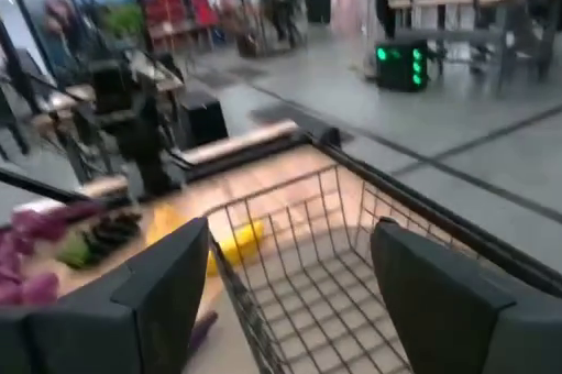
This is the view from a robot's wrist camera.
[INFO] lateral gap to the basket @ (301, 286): Right by 4.5 centimetres
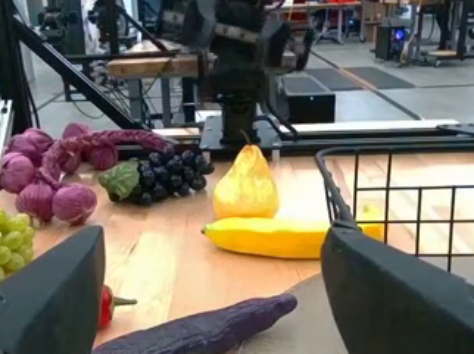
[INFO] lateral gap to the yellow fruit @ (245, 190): Right by 6.3 centimetres
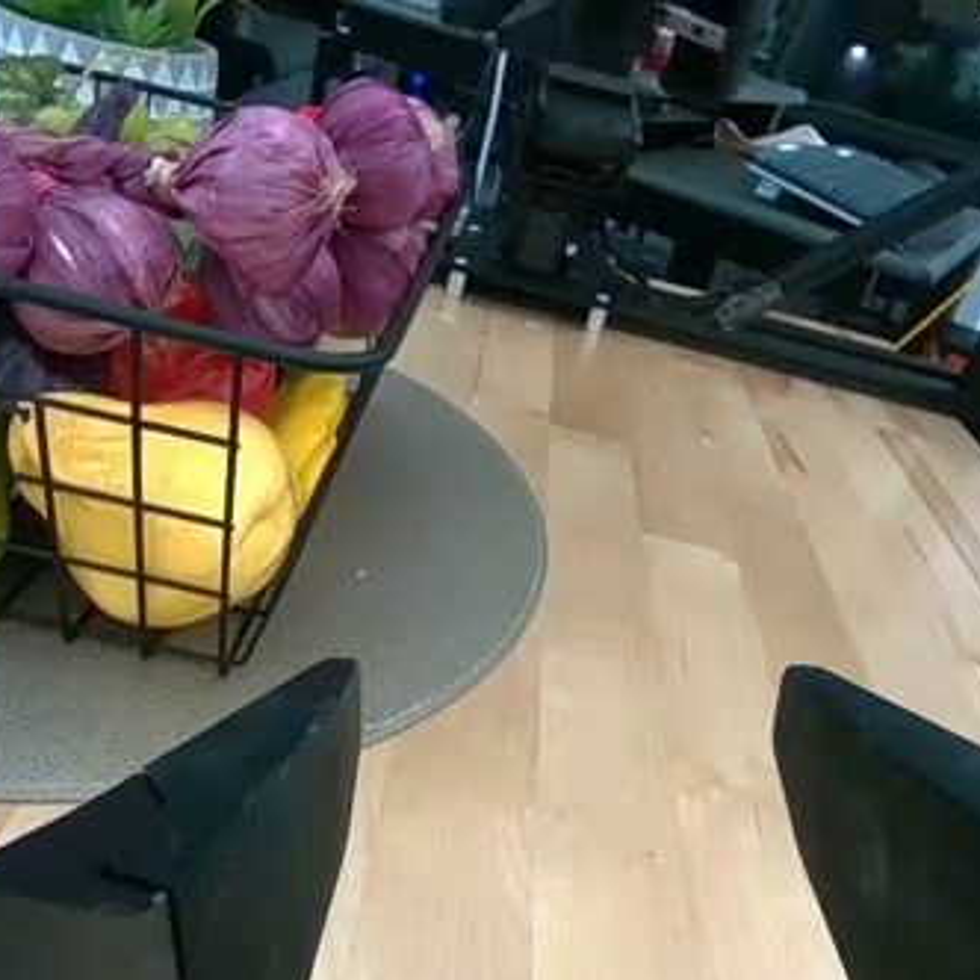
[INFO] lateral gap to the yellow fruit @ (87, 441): Left by 12.9 centimetres
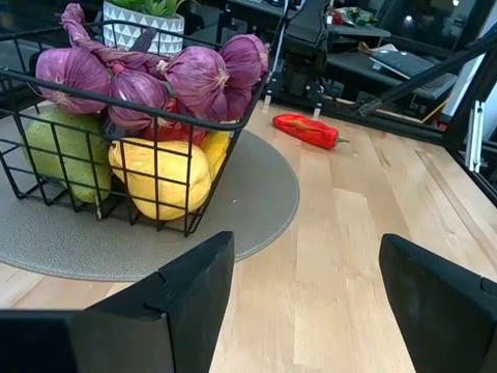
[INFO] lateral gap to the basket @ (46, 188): Left by 24.0 centimetres
